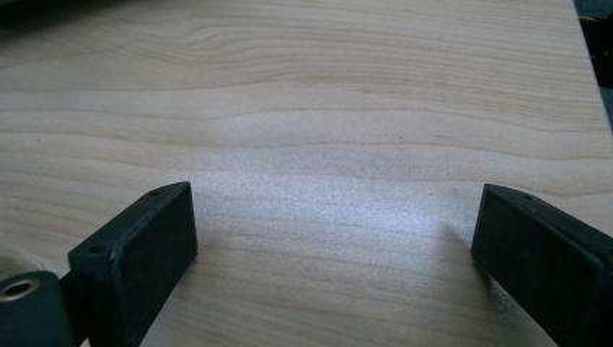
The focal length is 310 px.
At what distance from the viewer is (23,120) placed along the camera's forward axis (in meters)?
0.123

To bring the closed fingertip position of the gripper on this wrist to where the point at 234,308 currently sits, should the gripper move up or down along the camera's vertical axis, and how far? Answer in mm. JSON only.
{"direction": "down", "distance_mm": 32}

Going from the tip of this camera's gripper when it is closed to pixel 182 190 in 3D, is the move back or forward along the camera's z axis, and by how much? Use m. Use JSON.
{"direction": "back", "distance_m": 0.033}

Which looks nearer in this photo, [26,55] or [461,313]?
[461,313]

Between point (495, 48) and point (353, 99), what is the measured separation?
0.072 meters

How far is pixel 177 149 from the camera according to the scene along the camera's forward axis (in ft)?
0.387

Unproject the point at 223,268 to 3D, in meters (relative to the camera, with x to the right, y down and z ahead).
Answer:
(-0.026, 0.030, 0.099)

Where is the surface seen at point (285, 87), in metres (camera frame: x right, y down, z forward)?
(-0.008, -0.036, 0.131)

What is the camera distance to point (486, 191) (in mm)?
82

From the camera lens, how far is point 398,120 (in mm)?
124

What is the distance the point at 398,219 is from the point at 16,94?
16.0cm

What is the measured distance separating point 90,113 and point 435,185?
0.448ft

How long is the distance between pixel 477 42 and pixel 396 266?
4.38 inches

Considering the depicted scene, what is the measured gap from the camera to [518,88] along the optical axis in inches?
5.15

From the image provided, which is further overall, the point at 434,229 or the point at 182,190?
the point at 434,229

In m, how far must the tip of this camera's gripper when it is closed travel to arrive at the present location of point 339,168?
0.011

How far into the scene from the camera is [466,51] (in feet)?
0.460

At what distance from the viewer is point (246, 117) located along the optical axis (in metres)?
0.125

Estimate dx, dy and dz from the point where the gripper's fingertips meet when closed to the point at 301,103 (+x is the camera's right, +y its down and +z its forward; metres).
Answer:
(-0.011, -0.037, 0.015)

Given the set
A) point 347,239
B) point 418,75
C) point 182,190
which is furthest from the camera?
point 418,75

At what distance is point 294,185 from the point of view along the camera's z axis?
0.112 meters

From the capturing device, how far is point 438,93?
13.0cm

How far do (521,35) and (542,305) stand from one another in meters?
0.131

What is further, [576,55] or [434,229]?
[576,55]

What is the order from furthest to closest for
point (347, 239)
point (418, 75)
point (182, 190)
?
point (418, 75) → point (347, 239) → point (182, 190)

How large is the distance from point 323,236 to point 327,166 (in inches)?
1.02

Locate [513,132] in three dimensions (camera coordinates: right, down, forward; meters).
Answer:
(0.081, -0.016, 0.121)
